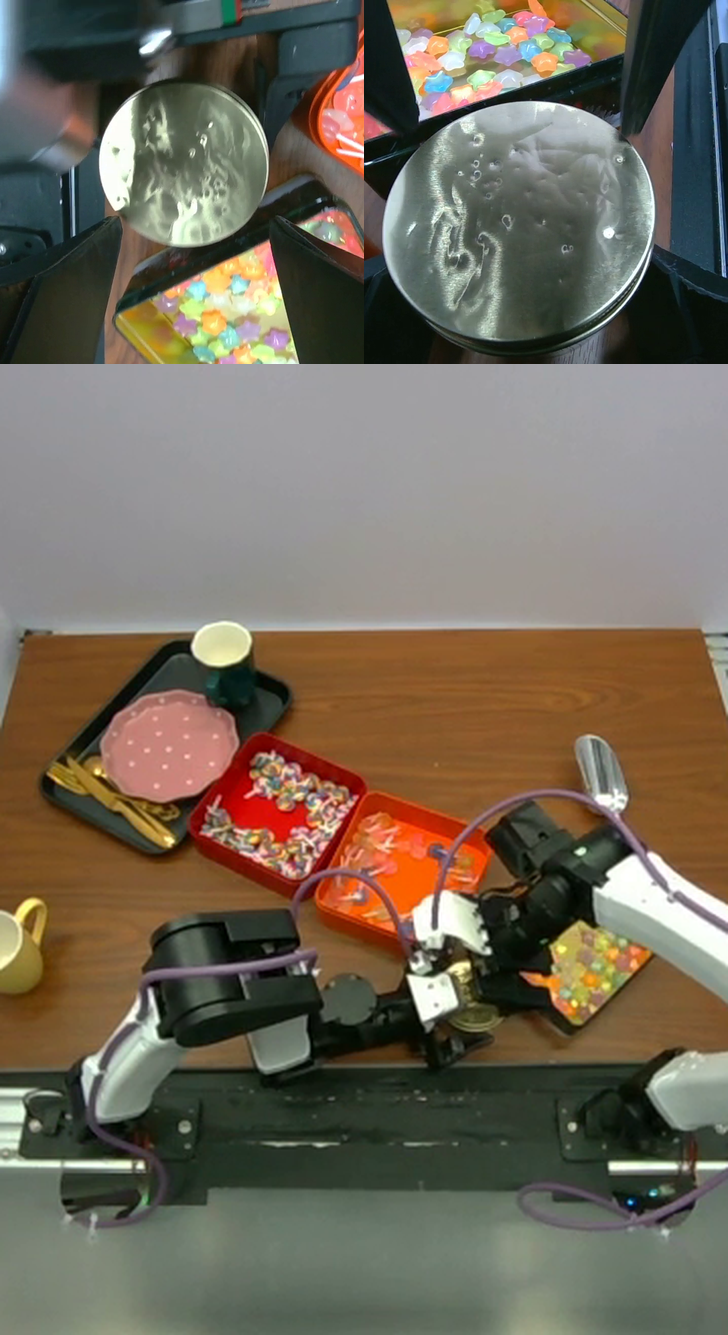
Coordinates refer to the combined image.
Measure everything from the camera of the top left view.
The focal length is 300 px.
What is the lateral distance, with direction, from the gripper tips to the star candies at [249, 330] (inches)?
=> right by 1.8
